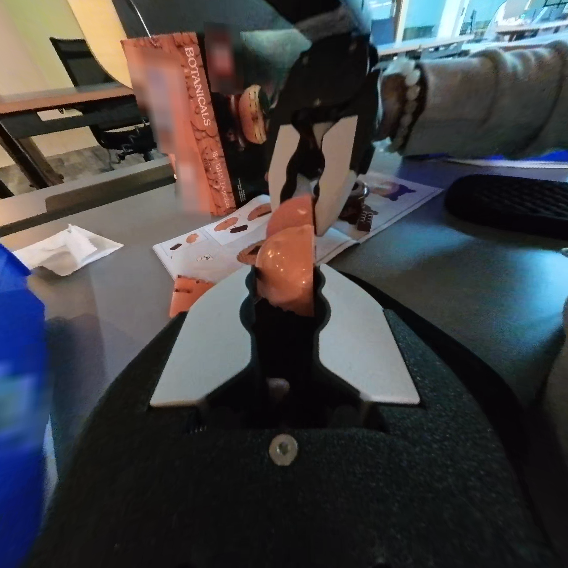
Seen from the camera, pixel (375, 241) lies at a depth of 285 millimeters.
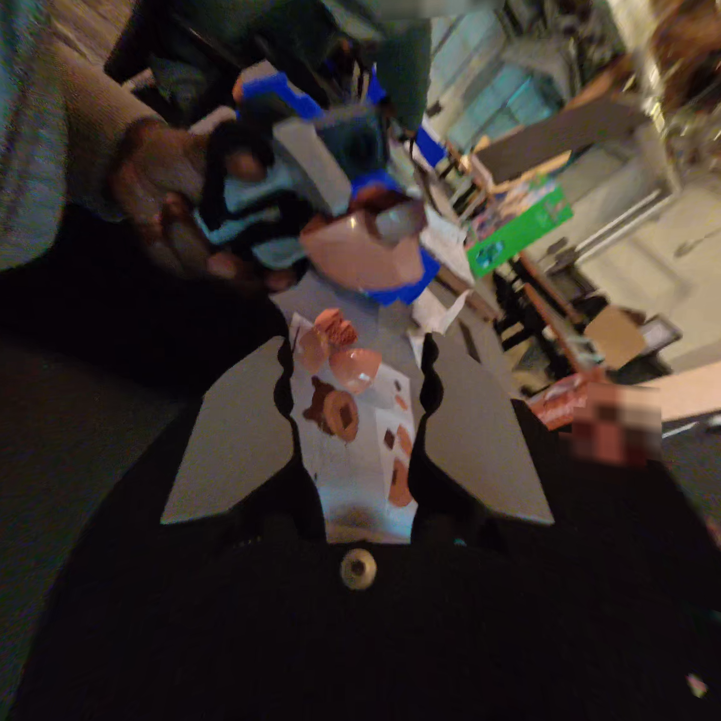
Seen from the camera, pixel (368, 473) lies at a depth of 272 millimeters.
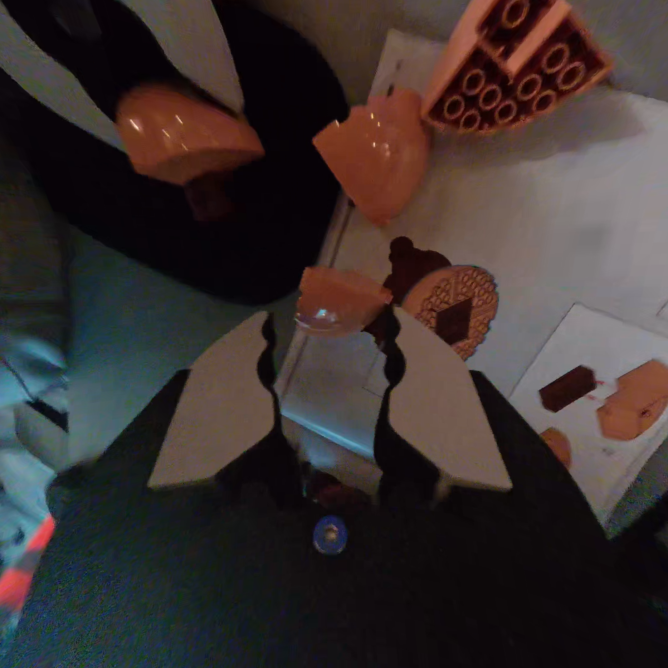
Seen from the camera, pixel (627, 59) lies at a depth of 100 millimeters.
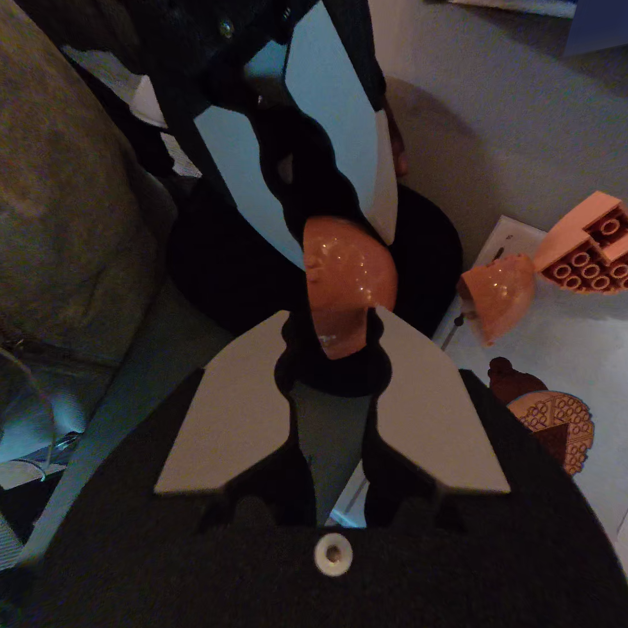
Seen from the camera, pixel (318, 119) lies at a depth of 138 millimeters.
